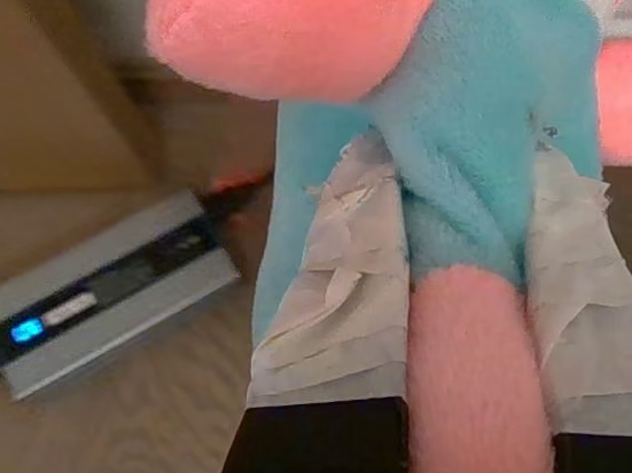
Tell me how far into the scene the spot at (232,219) sits, measured from the camera. No need to be exact. The spot at (232,219) has a depth from the camera of 762 mm.
Next: the spot at (439,152) or the spot at (146,320), which is closer to the camera? For the spot at (439,152) versus the spot at (146,320), closer to the camera is the spot at (439,152).
Estimate depth: the spot at (491,163). No need to be exact. From the viewpoint of this photo, the spot at (491,163) is 120 mm away.
What distance separates the spot at (232,219) from the spot at (439,152)? No need to be exact. The spot at (232,219) and the spot at (439,152) sit about 650 mm from each other.
please estimate depth for the spot at (410,18)
No need to be exact. In this image, the depth of the spot at (410,18) is roughly 122 mm.
Find the distance between the spot at (486,75) and the camera. No need to be exact. Along the camera's viewing axis, the spot at (486,75) is 123 mm out.
